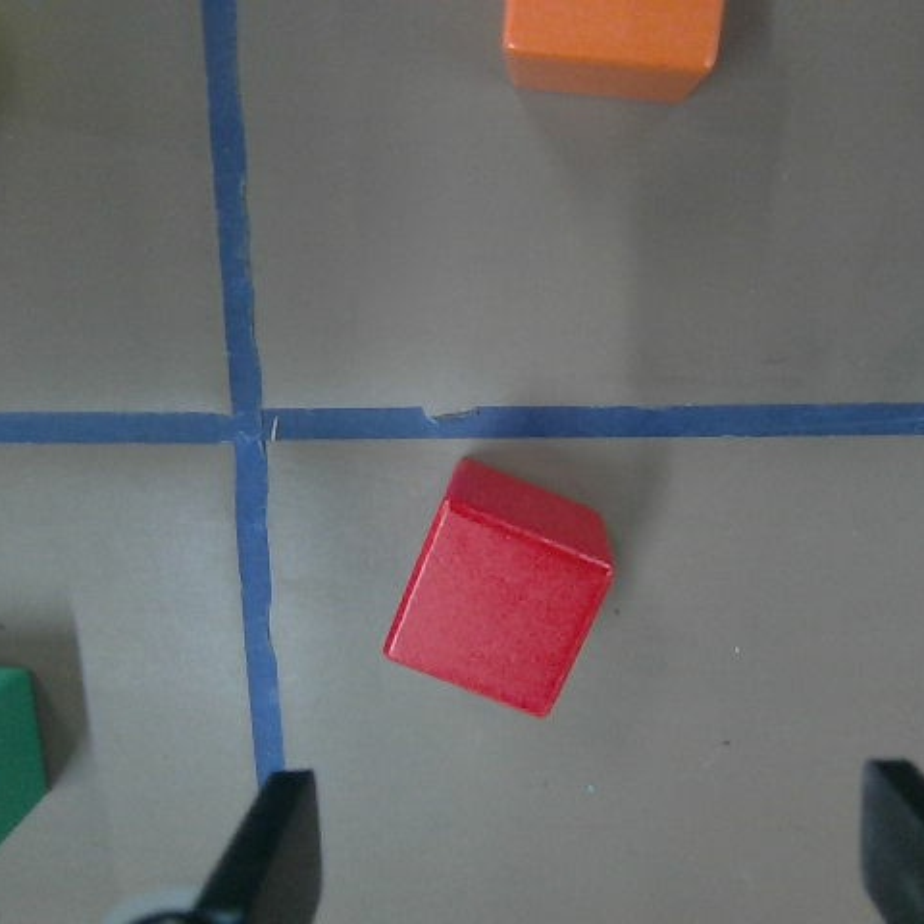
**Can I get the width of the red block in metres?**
0.048 meters

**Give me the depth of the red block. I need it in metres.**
0.235 meters

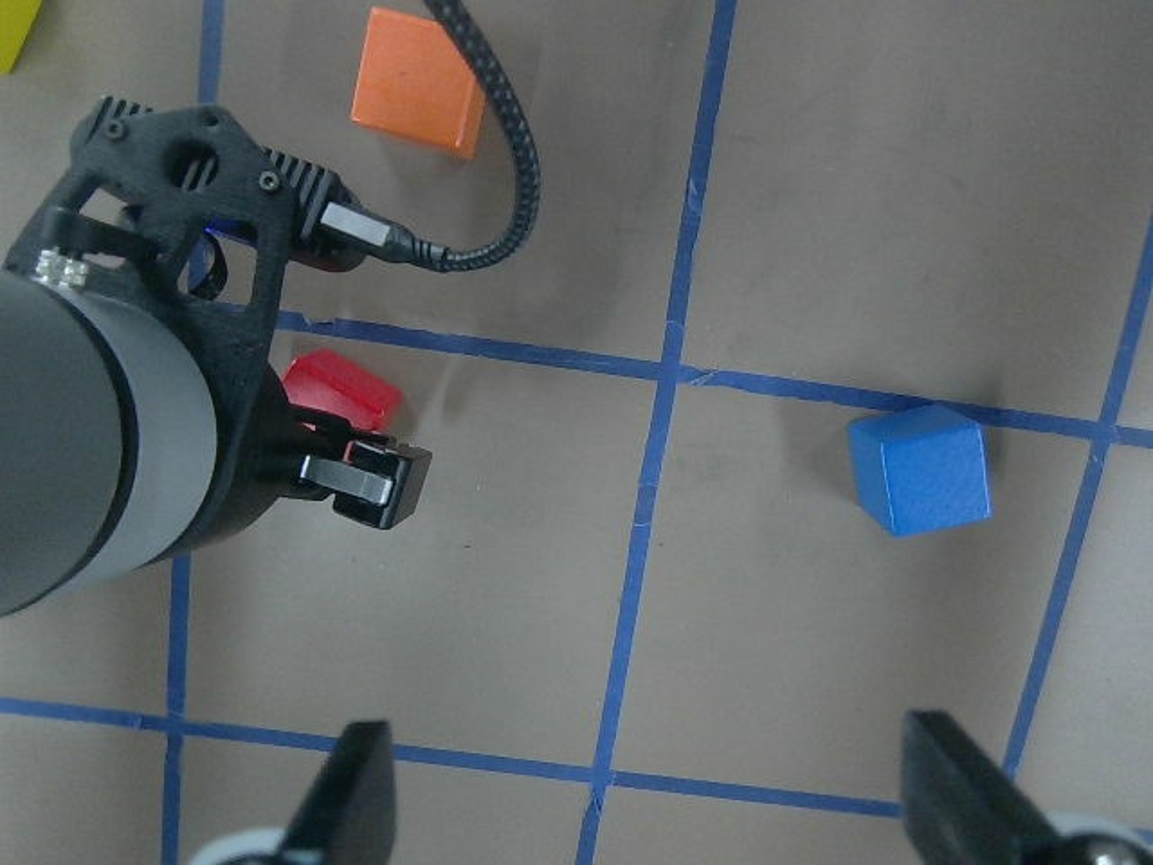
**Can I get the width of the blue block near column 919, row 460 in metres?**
0.065 meters

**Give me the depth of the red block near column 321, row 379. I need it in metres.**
0.390 meters

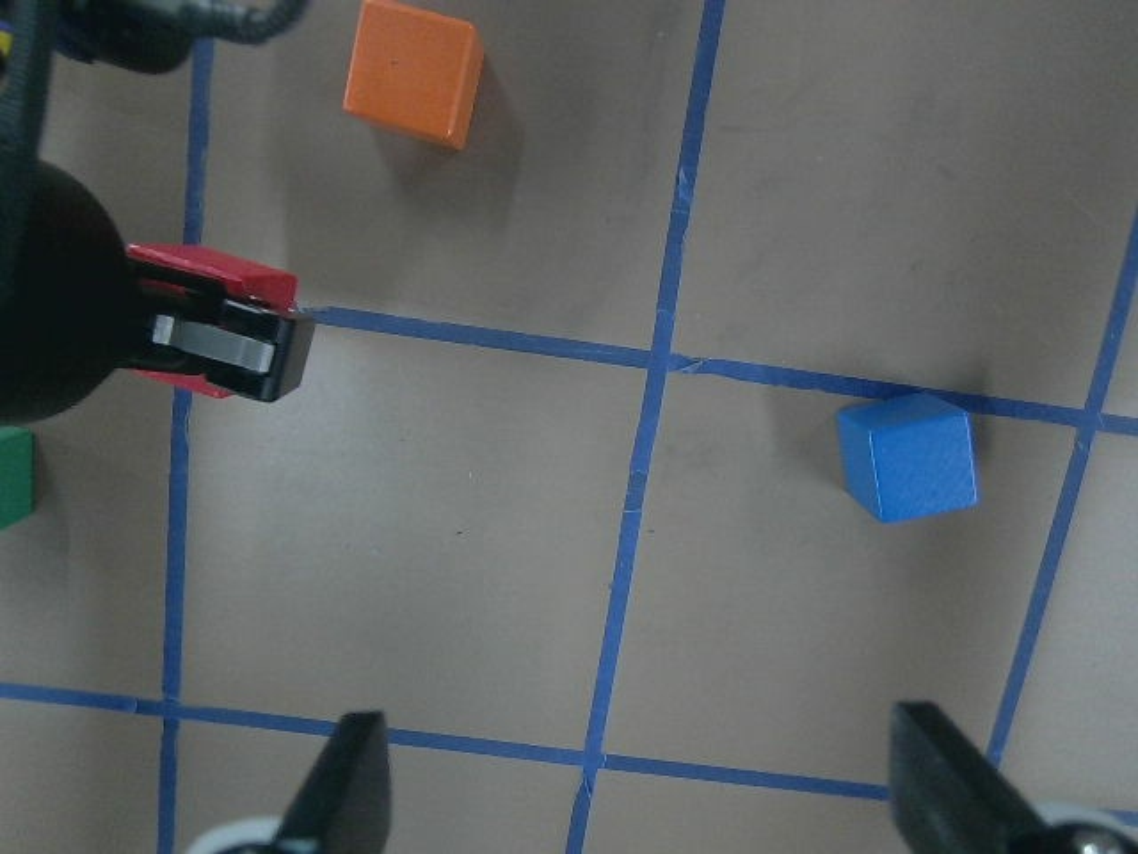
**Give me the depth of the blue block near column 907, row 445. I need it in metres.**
0.397 meters

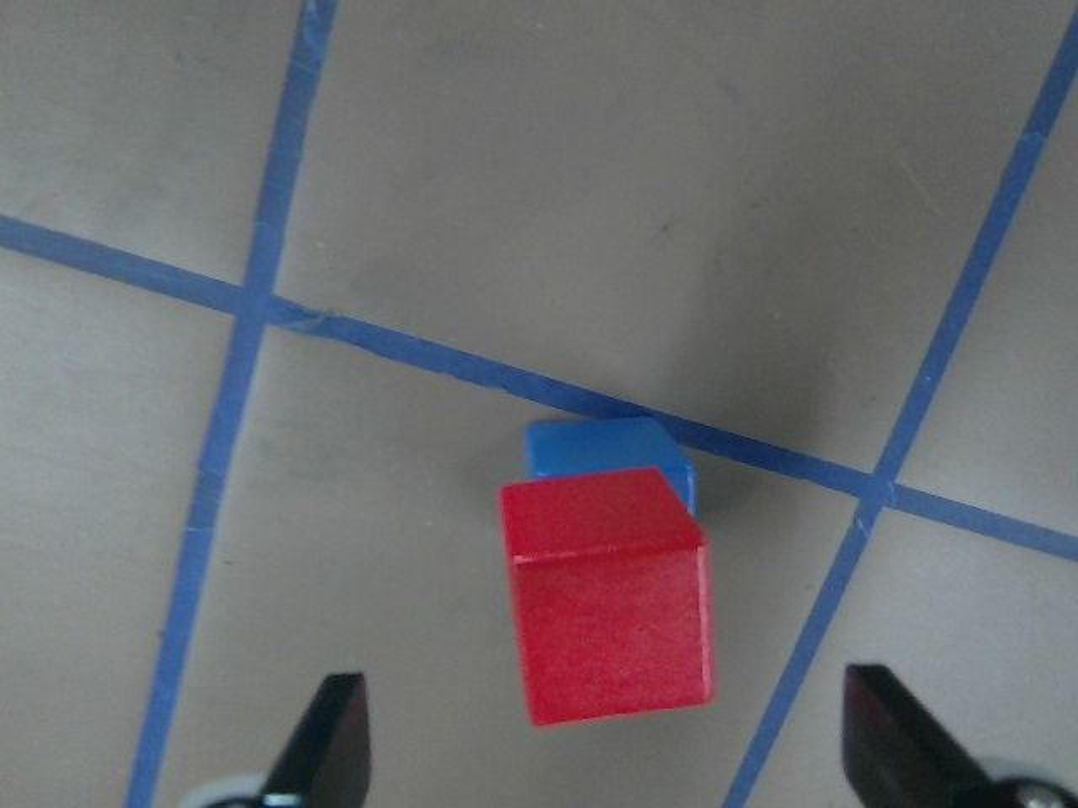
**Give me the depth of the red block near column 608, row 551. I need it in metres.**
0.190 meters

